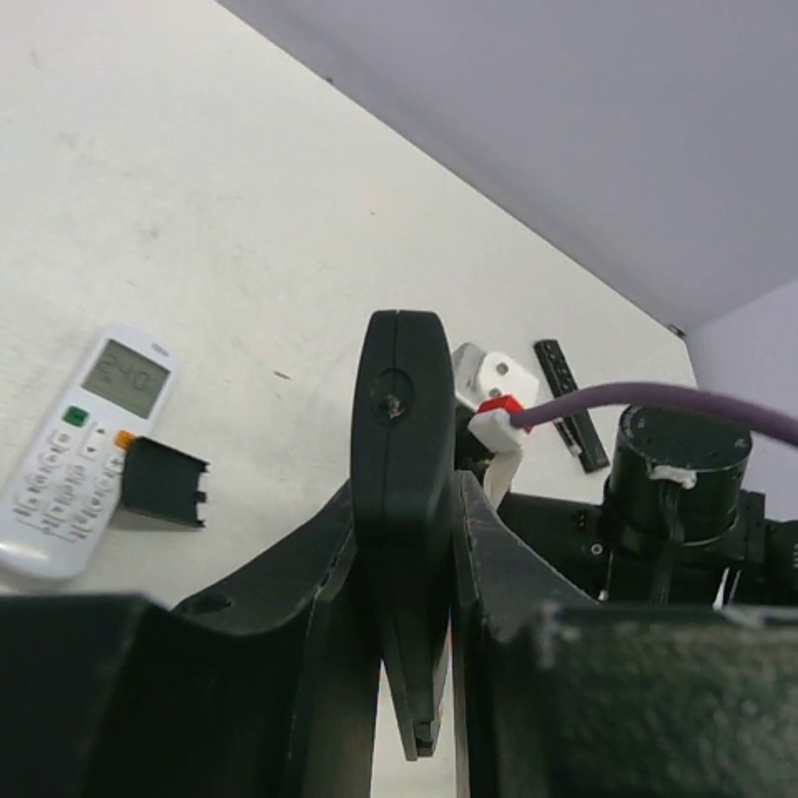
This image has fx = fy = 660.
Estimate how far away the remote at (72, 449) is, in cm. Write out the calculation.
Actual span ~ 4.2 cm
Edges: (39, 432), (120, 474)
Span in pixels = sqrt((120 - 39)**2 + (474 - 432)**2) = 91 px
Depth = focal length * actual span / span in pixels = 660 * 4.2 / 91 = 30.5 cm
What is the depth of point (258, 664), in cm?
5.3
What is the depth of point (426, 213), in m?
0.670
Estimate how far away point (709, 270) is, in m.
0.955
